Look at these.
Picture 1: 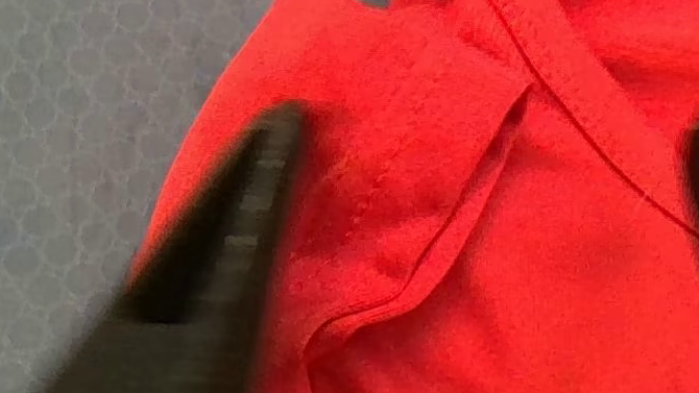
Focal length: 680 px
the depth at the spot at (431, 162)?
It's 132 mm away.
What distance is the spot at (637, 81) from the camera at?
It's about 148 mm away.
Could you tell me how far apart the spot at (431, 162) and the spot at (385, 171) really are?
9 mm
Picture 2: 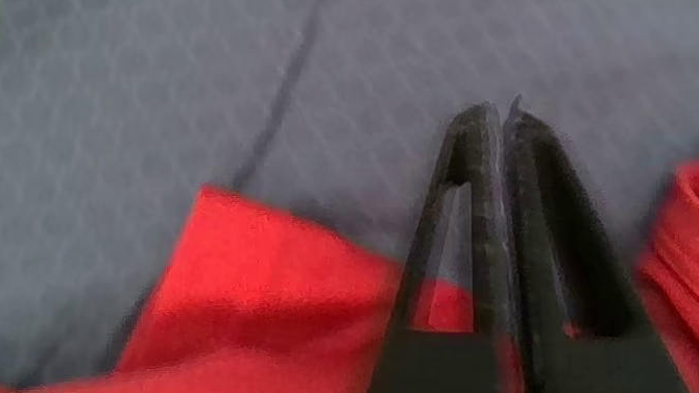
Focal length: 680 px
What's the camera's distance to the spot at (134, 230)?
152 mm from the camera.
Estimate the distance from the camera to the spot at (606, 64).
That's 156 mm.
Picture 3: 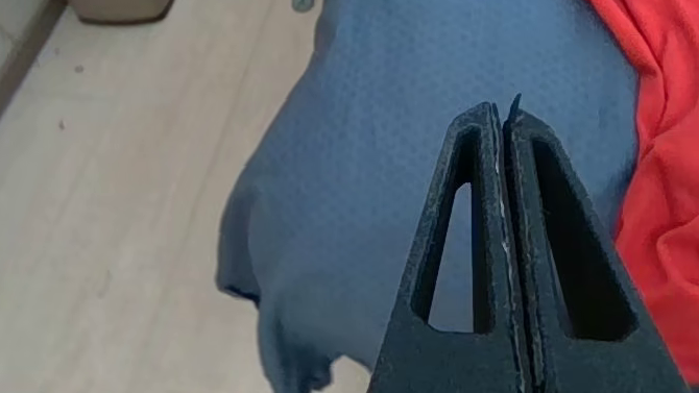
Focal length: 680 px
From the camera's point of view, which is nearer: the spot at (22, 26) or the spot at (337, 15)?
Looks like the spot at (337, 15).
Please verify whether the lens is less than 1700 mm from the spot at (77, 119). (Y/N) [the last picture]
Y
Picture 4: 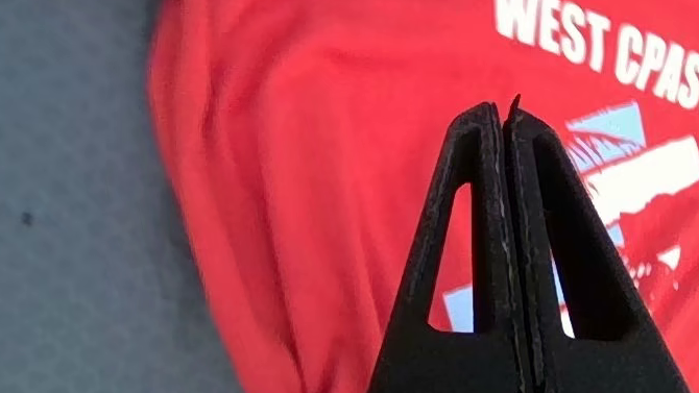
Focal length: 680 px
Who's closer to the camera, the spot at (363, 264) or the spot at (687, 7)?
The spot at (363, 264) is the nearer one.
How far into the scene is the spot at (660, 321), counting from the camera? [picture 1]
Somewhere near 142 mm.
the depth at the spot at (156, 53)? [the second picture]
Depth: 151 mm.
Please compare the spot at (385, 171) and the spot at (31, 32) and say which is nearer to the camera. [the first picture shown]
Closer: the spot at (385, 171)
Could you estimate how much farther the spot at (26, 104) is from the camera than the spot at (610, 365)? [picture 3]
About 1028 mm further away.
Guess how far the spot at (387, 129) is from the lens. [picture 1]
Maybe 131 mm.
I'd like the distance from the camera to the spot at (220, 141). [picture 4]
Somewhere near 209 mm.
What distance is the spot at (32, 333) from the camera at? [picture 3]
The camera is 929 mm from the spot at (32, 333).
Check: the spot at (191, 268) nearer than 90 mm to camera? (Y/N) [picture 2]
N
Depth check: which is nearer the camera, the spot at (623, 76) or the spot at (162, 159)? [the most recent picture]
Looks like the spot at (162, 159).
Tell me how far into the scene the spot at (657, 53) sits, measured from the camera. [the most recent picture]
The spot at (657, 53) sits about 284 mm away.
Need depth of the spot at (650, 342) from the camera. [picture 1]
Roughly 142 mm from the viewpoint.
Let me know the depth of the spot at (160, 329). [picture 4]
Somewhere near 222 mm.
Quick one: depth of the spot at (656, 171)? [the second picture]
Estimated at 158 mm.
